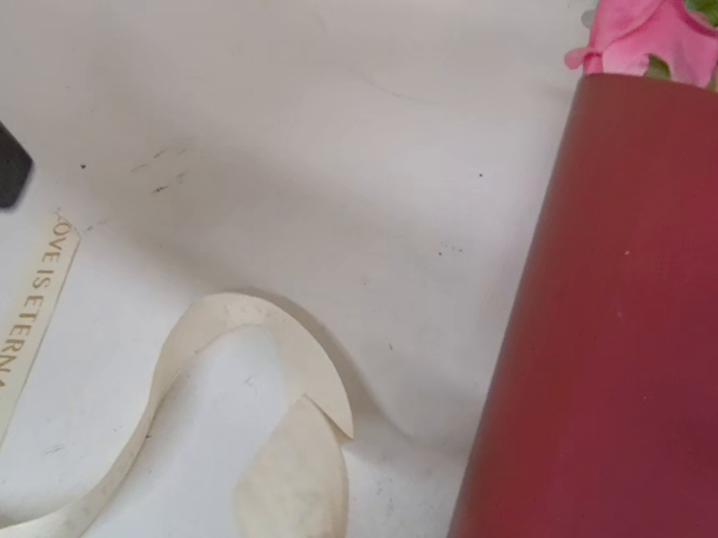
Input: Checking: how far is point [251, 211] from my camera right now? I need it in cm.
Output: Maybe 28.6 centimeters.
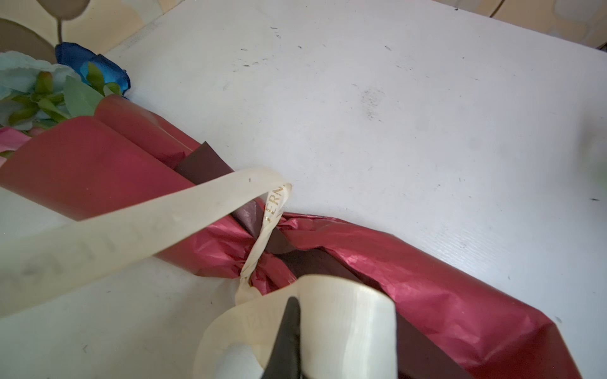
Input: Checking: how far is point [537, 241] from my camera right now? I need it in cm.
Output: Maybe 21.5 centimeters.
